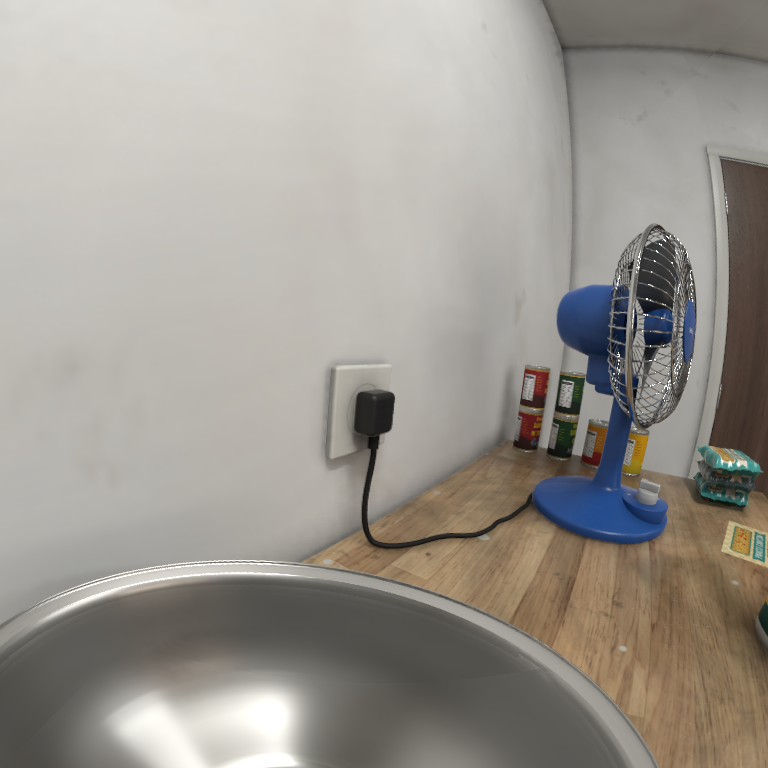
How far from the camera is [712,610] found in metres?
0.222

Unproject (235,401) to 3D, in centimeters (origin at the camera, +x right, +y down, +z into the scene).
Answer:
(-10.2, 1.2, 24.9)

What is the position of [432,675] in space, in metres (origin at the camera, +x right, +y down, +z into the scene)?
(0.024, 0.142, 0.147)

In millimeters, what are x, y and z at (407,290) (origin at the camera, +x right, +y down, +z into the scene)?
(25, -101, 403)

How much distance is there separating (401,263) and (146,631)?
1.239 ft

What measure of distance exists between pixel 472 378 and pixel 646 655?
46.5cm

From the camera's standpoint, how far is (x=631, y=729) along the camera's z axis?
7.1 cm

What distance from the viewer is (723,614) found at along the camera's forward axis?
0.693ft

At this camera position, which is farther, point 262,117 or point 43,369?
point 262,117

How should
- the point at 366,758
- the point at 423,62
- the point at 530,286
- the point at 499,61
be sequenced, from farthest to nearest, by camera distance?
the point at 530,286 → the point at 499,61 → the point at 423,62 → the point at 366,758

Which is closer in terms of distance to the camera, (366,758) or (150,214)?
(366,758)

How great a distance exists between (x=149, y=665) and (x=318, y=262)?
11.60 inches

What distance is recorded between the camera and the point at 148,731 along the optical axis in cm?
10.2

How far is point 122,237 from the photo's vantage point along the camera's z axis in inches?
6.44

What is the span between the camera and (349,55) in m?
0.261

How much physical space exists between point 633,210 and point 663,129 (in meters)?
0.425

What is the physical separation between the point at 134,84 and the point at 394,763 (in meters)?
0.389

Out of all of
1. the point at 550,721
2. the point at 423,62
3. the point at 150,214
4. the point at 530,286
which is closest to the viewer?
the point at 550,721

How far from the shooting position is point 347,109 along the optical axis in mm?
278

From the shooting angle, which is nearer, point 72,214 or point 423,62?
point 72,214

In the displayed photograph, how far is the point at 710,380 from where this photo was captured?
1.027m

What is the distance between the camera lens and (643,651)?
19.8cm

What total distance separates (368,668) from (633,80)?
6.622 feet
